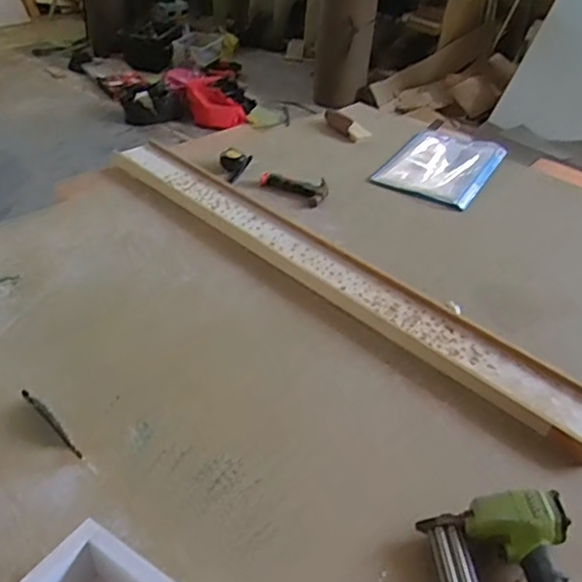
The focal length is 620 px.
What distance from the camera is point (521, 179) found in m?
1.51

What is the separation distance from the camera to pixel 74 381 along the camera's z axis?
0.89 meters

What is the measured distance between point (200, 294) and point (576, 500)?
651mm

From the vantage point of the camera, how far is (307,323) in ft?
3.39

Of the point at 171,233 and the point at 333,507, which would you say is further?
the point at 171,233

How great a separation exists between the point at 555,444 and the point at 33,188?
2454 millimetres

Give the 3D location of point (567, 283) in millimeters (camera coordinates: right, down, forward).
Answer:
(572, -15, 1277)

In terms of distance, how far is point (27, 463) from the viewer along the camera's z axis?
2.560 ft

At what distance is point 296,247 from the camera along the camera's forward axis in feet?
3.87

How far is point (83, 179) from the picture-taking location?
1.34m

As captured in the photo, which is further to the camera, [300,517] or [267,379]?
[267,379]

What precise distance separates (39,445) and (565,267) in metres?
1.04

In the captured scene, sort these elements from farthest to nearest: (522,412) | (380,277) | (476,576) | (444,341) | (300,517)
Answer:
(380,277)
(444,341)
(522,412)
(300,517)
(476,576)

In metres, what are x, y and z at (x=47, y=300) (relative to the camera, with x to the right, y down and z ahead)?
(-0.406, 0.015, 1.030)

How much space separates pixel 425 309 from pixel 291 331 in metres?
0.24

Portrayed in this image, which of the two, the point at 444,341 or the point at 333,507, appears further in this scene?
the point at 444,341

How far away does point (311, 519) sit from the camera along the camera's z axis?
753 millimetres

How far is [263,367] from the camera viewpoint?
94.3cm

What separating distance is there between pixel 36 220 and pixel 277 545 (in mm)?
813

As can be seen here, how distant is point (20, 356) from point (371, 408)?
1.721 ft

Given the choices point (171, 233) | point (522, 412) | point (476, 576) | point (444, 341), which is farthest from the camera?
point (171, 233)

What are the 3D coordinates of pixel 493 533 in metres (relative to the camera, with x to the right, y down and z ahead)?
(0.232, 0.277, 0.706)

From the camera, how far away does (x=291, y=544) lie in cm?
71.3
